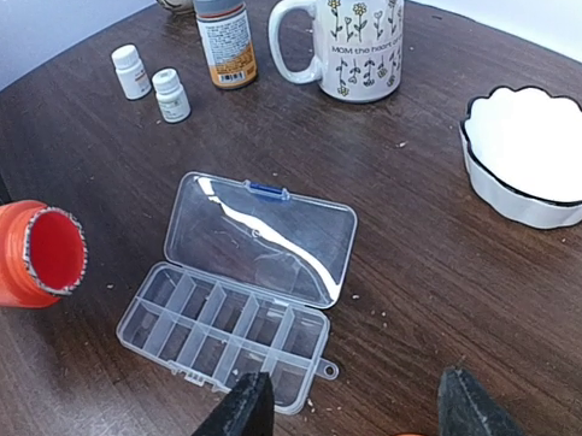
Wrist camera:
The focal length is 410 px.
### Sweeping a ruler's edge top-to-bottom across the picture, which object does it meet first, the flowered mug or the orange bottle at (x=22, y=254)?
the flowered mug

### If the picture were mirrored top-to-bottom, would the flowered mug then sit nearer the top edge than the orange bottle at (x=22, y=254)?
no

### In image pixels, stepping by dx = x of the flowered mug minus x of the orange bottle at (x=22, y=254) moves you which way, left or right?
right

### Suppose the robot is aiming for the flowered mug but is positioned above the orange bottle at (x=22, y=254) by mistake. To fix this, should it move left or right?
right

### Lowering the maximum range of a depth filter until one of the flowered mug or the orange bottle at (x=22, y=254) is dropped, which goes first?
the flowered mug

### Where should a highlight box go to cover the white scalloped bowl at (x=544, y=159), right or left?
right

